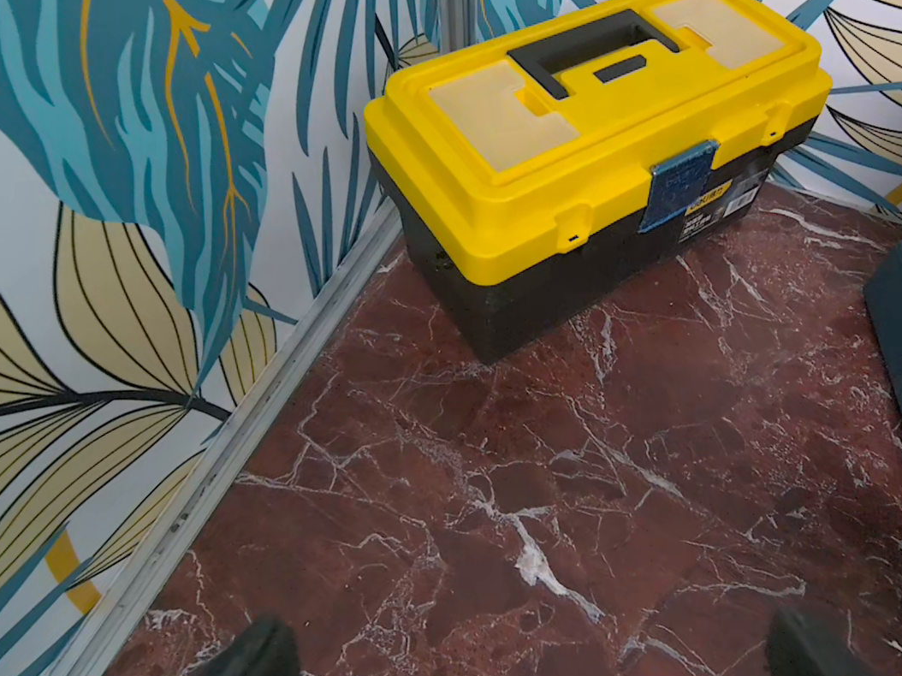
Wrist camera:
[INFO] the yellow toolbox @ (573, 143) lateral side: right
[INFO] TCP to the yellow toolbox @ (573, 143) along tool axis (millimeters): 320
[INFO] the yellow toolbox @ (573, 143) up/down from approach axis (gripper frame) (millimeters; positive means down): -9
